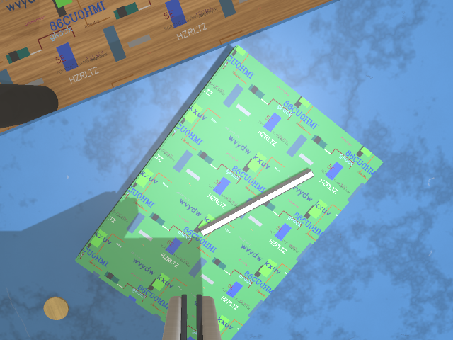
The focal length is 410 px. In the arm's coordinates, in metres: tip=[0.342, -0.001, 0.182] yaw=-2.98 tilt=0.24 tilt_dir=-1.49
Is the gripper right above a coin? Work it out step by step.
Coin: pixel (56, 308)
Going straight down, the gripper lands at: (186, 197)
Gap right in the picture ≈ -0.095 m
Gap up in the picture ≈ -0.088 m
Picture right, in the arm's axes = (cos(yaw), sin(yaw)) = (cos(-2.98), sin(-2.98)) = (-0.987, -0.161)
Picture up, in the arm's axes = (-sin(yaw), cos(yaw)) = (0.161, -0.987)
Move = gap right × picture right + gap up × picture up = -0.095 × (-0.987, -0.161) + (-0.088) × (0.161, -0.987) = (0.080, 0.102) m
New position = tip + move = (0.342, -0.001) + (0.080, 0.102) = (0.422, 0.101) m
Length of the move = √(0.080² + 0.102²) = 0.130 m
Lined up (within 0.02 m)? 0.130 ≥ 0.02, so no
